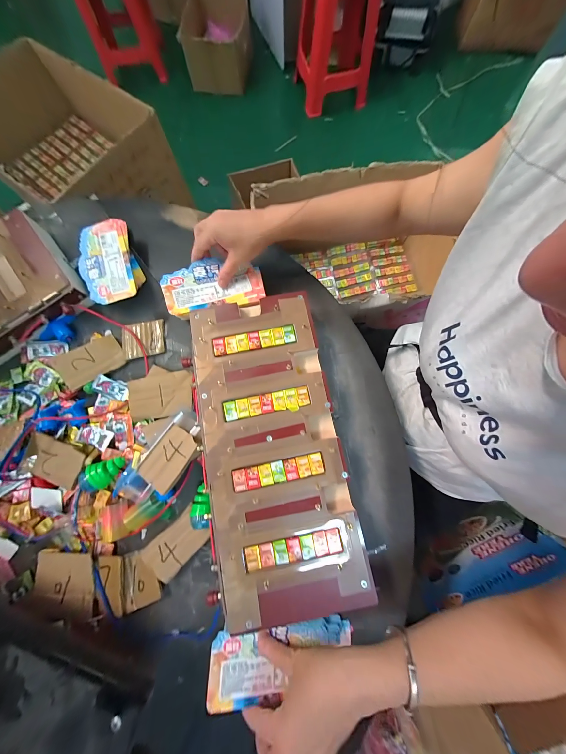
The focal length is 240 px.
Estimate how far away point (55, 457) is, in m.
0.345
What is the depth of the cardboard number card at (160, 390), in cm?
37.4
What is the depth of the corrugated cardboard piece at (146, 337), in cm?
40.7
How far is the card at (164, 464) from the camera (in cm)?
34.2
